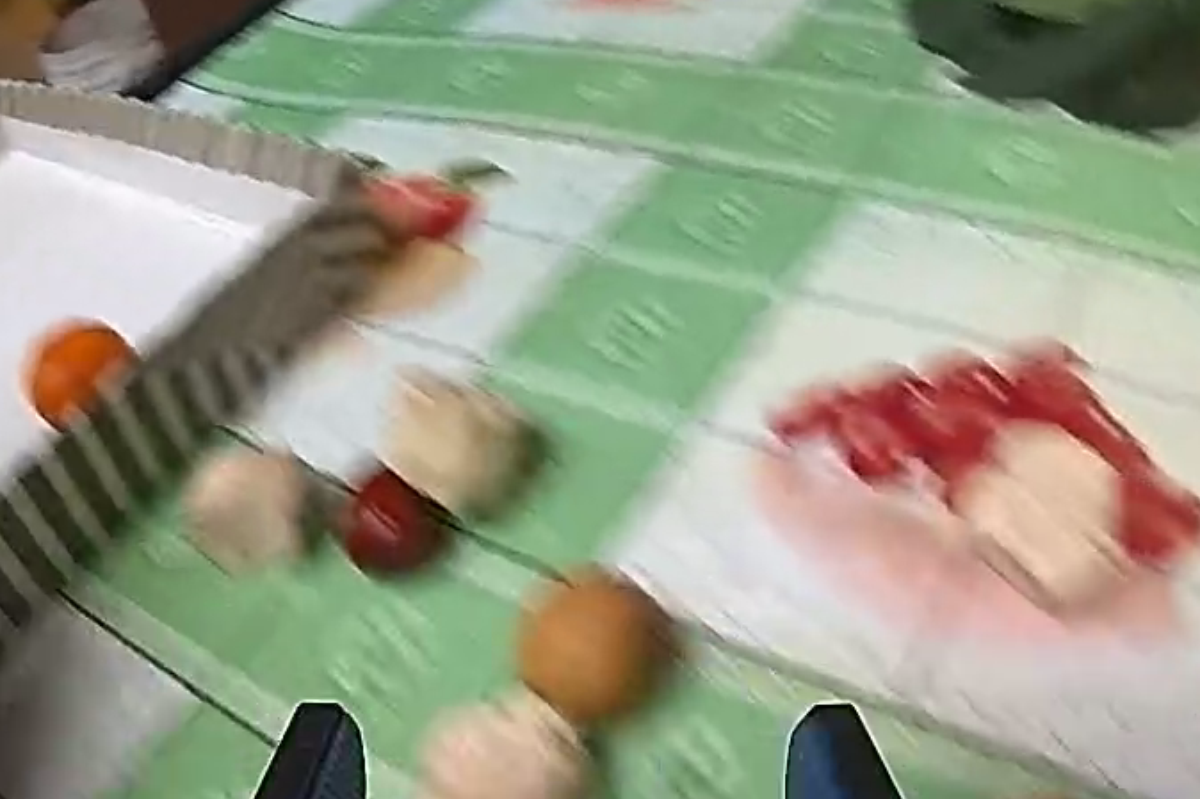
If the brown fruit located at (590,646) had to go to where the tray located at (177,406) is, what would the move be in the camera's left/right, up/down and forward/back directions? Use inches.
4.0 left, then 1.8 up, then 3.0 forward

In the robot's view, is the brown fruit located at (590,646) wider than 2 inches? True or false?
false

